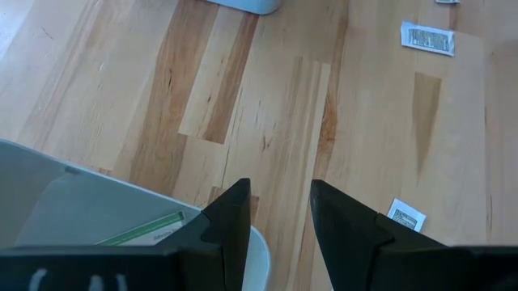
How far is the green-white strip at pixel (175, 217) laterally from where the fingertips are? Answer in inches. From here, 3.3 inches to the left.
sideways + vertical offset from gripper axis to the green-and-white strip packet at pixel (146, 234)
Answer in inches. It's 4.2 inches to the left and 3.4 inches down in the gripper's frame.
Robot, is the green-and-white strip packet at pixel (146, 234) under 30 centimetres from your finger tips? Yes.
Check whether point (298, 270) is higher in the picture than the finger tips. No.
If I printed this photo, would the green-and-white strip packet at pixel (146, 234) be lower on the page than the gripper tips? Yes.
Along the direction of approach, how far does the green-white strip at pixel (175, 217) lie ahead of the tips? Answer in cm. The green-white strip at pixel (175, 217): 9.1 centimetres.
